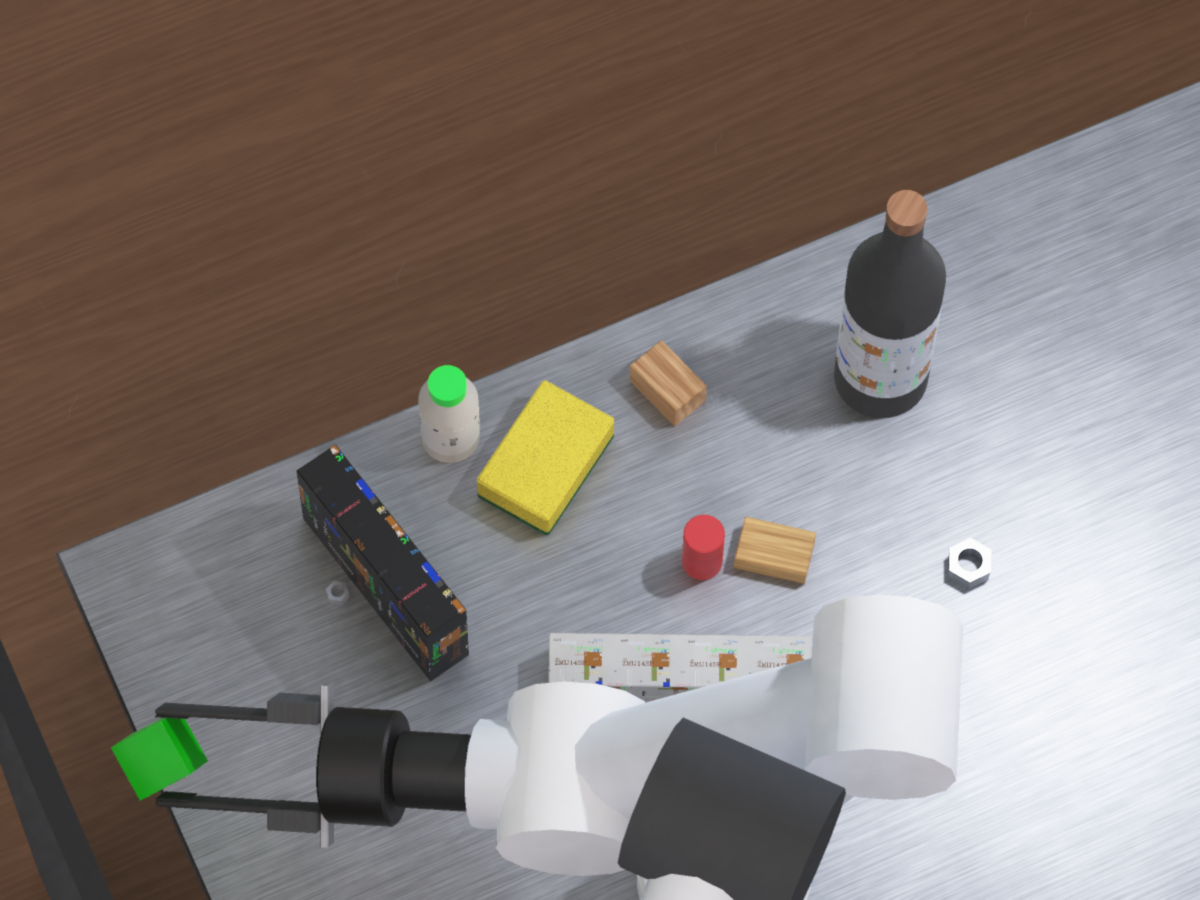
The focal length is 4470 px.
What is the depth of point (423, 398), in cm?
349.1
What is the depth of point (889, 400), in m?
3.542
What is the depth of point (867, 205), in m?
4.452
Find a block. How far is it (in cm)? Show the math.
Location: (774, 550)
Edges: (739, 542), (810, 558)
Span in the image = sqrt((810 - 739)^2 + (558 - 542)^2) = 73 px
Actual span: about 5.7 cm
Depth = focal length * actual span / span in the image = 4470 * 5.7 / 73 = 349.0 cm
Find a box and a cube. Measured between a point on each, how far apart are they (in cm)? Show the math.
Box: at (383, 563), depth: about 341.5 cm
Cube: at (159, 755), depth: about 322.4 cm
Gap across the image: about 20.3 cm
Depth gap = 341.5 - 322.4 = 19.1 cm
Total distance = sqrt(gap across the image^2 + depth gap^2) = sqrt(20.3^2 + 19.1^2) = 27.9 cm
